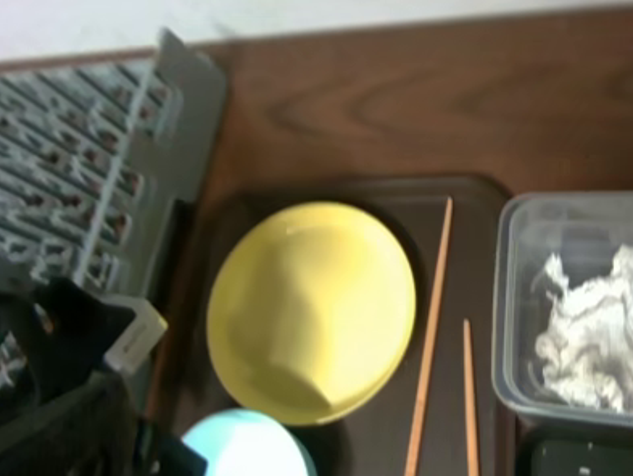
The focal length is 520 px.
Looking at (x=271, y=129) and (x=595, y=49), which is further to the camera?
(x=271, y=129)

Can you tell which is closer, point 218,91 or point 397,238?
point 397,238

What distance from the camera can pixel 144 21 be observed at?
624 millimetres

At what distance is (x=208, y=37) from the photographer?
2.063 feet

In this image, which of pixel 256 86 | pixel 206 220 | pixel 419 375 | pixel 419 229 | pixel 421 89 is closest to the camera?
pixel 419 375

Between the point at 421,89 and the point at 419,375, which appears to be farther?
the point at 421,89

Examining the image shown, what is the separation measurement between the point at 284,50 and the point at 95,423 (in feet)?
1.814

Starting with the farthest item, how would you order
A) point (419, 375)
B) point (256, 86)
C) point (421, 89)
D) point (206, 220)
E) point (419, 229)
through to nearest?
point (256, 86) → point (206, 220) → point (421, 89) → point (419, 229) → point (419, 375)

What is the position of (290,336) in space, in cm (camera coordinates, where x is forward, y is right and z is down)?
(45.4, -2.0, 8.4)

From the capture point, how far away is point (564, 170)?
41.6 centimetres

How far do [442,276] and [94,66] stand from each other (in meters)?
0.406

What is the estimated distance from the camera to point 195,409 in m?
0.466

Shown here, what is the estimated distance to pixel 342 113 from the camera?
52.6cm

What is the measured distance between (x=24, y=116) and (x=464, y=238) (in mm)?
512

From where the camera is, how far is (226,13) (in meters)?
0.582

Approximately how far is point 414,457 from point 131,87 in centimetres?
44.4

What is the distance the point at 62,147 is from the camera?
62.2 centimetres

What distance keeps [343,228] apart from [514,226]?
177 mm

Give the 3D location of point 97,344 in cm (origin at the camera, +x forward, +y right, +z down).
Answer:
(30.7, -11.9, 5.9)

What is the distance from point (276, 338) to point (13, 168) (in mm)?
374

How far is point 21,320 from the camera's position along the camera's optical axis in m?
0.244

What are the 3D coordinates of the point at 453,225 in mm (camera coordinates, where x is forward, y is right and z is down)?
(434, 117, -11)

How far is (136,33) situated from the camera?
647 mm
